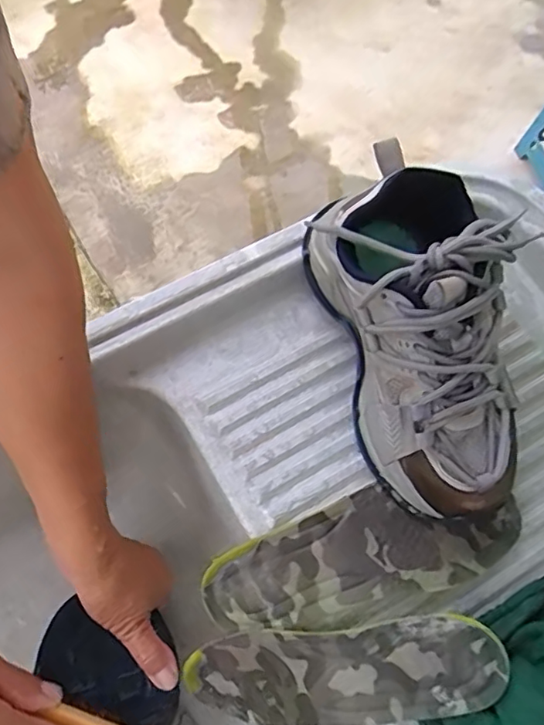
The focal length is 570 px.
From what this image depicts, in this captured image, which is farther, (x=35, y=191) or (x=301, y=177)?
(x=301, y=177)

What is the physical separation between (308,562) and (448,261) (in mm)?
207

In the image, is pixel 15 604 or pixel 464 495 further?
pixel 15 604

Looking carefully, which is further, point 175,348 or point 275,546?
point 175,348

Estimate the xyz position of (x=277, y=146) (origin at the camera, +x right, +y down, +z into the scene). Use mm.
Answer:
(11, -606, 1676)

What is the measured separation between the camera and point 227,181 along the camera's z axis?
1.666 metres

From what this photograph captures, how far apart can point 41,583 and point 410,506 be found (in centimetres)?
34.7

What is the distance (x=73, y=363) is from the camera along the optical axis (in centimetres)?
32.4

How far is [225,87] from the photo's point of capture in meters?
1.843

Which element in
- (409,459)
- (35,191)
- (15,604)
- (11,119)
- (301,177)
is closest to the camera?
(11,119)

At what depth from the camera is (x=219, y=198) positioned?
1.631 metres

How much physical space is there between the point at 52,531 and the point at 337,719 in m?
0.226

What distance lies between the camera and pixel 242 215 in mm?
1596

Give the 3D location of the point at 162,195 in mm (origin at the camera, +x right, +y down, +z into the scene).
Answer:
(-307, -457, 1605)

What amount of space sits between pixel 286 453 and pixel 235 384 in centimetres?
6.4

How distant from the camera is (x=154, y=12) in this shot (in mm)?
2066

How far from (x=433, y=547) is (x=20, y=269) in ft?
1.003

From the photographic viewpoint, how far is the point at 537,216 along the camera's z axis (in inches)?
18.87

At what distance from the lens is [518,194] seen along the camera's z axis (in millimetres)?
489

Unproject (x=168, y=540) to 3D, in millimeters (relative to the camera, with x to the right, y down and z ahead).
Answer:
(-100, 170, 524)

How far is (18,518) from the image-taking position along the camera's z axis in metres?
0.462

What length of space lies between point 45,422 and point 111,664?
0.218 m

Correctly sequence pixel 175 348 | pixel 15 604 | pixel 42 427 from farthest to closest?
1. pixel 15 604
2. pixel 175 348
3. pixel 42 427
